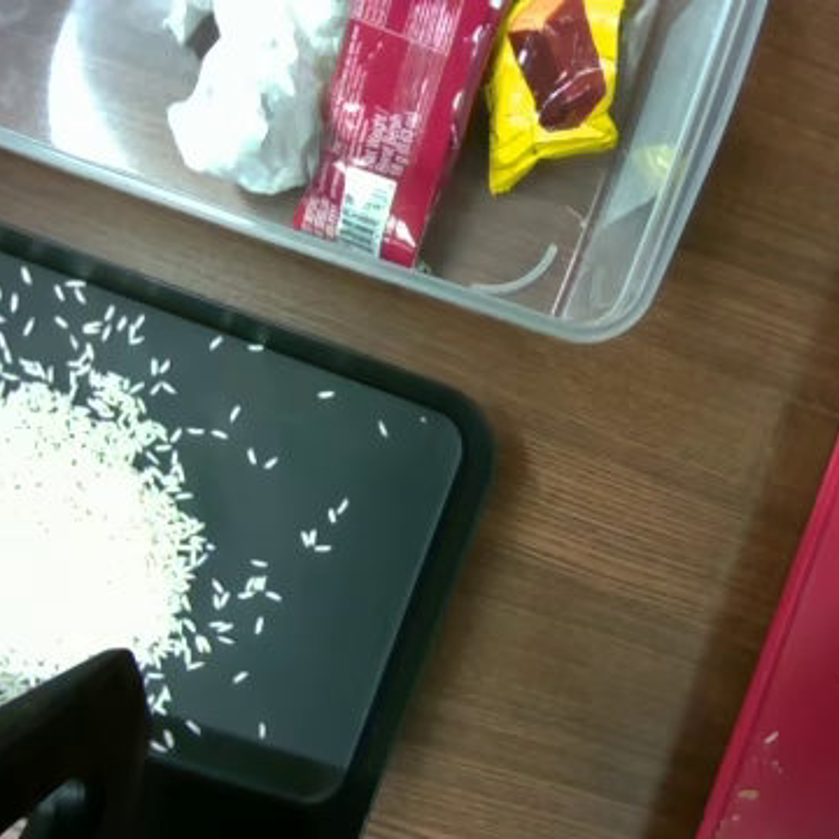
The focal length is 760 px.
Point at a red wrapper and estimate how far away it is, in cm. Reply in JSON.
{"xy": [416, 45], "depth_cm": 24.8}
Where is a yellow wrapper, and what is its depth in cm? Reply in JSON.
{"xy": [551, 92], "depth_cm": 26.5}
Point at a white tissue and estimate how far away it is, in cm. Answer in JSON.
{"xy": [245, 127], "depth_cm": 23.9}
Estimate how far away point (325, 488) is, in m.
0.293
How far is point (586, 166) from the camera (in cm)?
30.2
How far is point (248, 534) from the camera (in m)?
0.290
